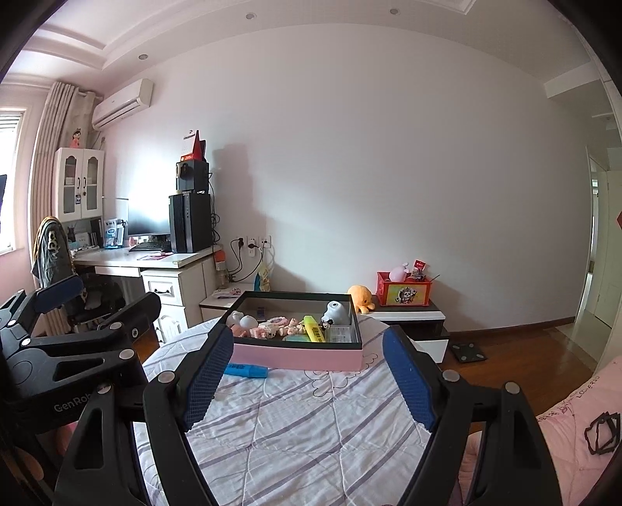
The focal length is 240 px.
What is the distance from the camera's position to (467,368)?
49.59 inches

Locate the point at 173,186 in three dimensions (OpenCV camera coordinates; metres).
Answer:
(-1.012, -0.611, 1.552)

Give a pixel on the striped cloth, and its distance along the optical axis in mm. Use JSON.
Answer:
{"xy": [296, 420], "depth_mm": 281}

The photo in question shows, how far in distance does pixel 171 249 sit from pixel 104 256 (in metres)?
0.675

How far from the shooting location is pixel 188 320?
4.056 feet

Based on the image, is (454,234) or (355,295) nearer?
(355,295)

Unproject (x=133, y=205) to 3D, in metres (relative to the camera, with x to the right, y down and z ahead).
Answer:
(-1.377, -0.487, 1.511)

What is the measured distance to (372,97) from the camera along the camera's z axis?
131.8 centimetres

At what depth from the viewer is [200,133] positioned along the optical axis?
4.898 ft

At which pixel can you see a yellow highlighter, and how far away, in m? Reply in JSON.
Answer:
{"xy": [314, 329], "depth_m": 0.441}

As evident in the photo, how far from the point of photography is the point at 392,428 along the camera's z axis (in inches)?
9.92

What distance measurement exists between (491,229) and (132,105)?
3208 mm

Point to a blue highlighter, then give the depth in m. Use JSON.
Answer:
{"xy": [246, 370], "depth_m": 0.370}

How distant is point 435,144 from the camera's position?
1.343 m

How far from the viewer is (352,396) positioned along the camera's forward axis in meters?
0.325

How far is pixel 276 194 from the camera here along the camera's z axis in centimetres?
153.9

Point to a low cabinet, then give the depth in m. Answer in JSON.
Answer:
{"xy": [408, 315], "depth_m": 1.271}

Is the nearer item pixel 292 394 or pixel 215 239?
pixel 292 394

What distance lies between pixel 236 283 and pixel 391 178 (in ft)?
4.152

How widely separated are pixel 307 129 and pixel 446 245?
1245 millimetres
